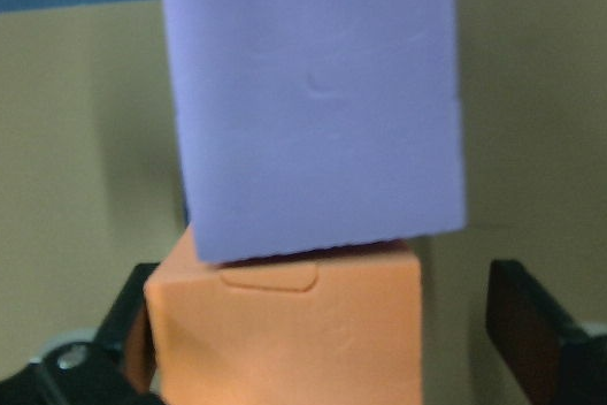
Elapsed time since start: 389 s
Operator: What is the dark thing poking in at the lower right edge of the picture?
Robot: It looks like one of the gripper's dark fingers.
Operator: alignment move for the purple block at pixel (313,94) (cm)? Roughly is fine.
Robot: left: 1 centimetre, then up: 6 centimetres
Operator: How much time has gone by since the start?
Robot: 389 seconds have gone by since the start.
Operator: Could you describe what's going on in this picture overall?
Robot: This is a close-up, slightly blurry view of a purple block and an orange block, with the purple one overlapping the top of the orange one. Dark gripper fingers reach in from the lower left and lower right, and the background is a plain, dull beige-grey surface.
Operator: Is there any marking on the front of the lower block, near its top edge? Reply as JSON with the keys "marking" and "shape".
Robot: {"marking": true, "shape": "a shallow tab-like outline with rounded corners"}
